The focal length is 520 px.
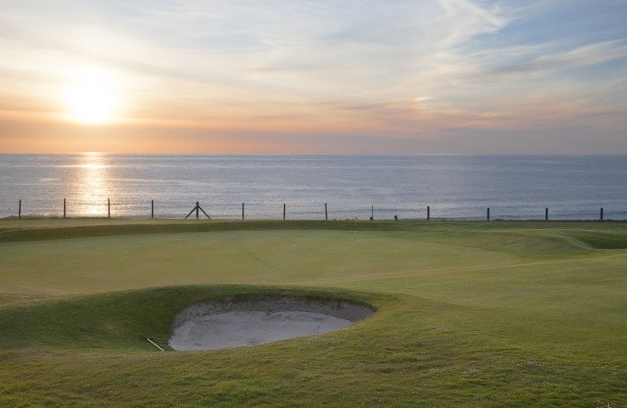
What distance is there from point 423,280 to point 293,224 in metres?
18.1

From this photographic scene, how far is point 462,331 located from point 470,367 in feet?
7.10

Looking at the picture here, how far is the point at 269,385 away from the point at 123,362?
3275mm

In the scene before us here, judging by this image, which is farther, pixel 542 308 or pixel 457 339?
pixel 542 308

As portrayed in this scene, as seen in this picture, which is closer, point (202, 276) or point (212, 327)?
point (212, 327)

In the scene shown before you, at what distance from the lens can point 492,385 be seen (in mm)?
8059

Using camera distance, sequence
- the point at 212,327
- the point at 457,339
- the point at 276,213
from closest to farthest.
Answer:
the point at 457,339
the point at 212,327
the point at 276,213

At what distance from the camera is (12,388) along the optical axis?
8835 mm

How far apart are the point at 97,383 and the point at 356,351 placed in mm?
4637

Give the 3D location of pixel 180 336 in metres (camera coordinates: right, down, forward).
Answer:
(-3.63, 3.61, 14.31)

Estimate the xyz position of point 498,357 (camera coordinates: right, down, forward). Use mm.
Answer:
(3334, 2767, 9205)

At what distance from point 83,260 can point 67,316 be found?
10.7 m

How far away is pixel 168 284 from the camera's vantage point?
1885 cm

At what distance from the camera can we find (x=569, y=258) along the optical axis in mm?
22441

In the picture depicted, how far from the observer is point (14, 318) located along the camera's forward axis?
12.8 metres

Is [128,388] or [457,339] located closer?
[128,388]

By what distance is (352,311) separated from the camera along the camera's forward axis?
48.7 feet

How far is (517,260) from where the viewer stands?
906 inches

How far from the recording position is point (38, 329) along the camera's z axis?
12571mm

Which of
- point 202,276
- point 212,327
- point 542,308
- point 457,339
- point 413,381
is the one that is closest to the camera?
point 413,381

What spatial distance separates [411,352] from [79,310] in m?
8.99

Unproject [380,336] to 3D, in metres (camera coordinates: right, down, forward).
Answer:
(1.44, 2.83, 11.06)

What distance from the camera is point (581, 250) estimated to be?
24141mm
